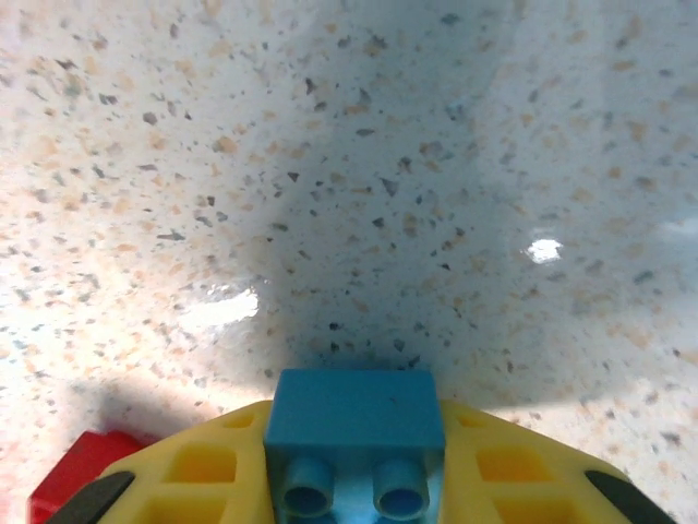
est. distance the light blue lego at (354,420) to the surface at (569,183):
5.6 cm
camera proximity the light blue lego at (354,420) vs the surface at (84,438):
The light blue lego at (354,420)
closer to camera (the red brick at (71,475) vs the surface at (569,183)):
The surface at (569,183)
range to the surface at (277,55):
6.9 cm
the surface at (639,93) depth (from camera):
6.6 cm
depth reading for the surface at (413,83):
6.8 cm
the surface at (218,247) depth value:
8.6 cm
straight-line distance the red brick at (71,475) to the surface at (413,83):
11.3 cm
